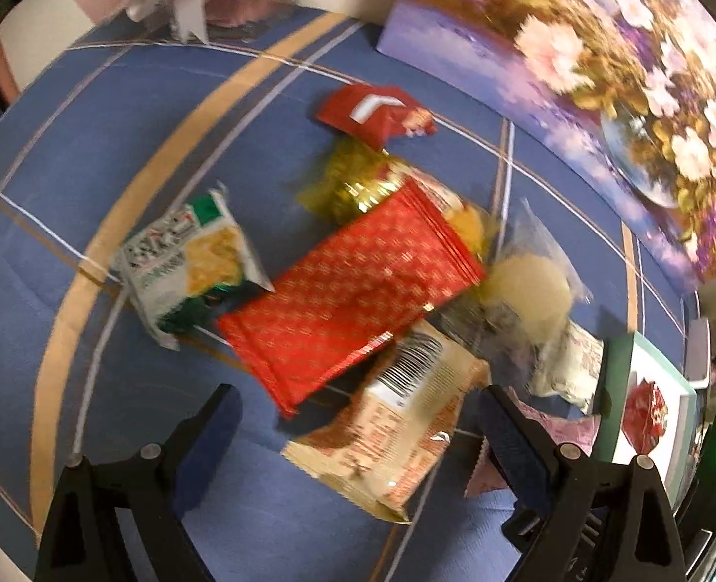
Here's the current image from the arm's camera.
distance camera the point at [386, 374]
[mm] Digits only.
128
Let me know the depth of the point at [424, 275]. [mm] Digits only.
138
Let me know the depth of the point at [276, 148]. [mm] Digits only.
182
